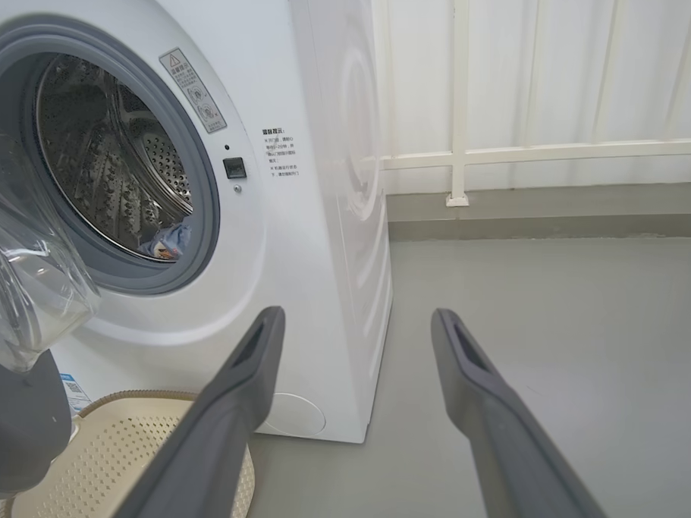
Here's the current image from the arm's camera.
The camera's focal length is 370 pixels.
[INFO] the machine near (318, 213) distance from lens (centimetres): 36.9
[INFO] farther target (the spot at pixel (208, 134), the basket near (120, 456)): basket near (120, 456)
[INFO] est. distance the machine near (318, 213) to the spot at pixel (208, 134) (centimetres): 13.7
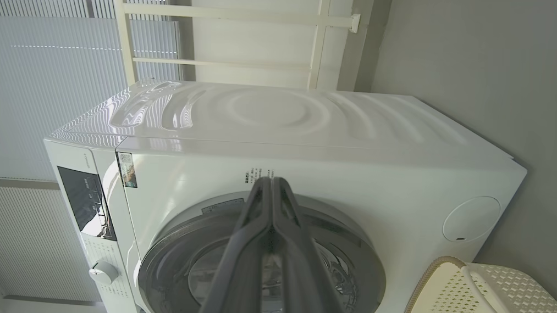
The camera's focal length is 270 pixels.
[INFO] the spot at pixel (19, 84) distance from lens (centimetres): 113.3
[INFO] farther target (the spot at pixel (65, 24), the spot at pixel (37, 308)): spot at pixel (37, 308)
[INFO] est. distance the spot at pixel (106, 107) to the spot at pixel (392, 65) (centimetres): 83.5
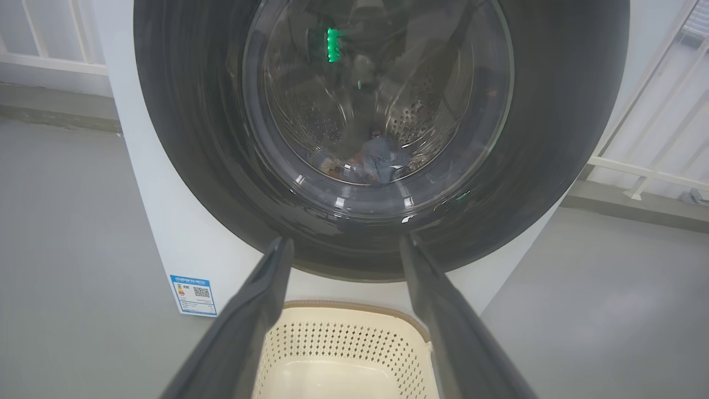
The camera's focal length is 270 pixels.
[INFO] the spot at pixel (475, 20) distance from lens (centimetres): 24.9
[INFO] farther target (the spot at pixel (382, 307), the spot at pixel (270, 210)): spot at pixel (382, 307)
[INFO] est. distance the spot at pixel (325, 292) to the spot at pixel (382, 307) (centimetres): 9.8
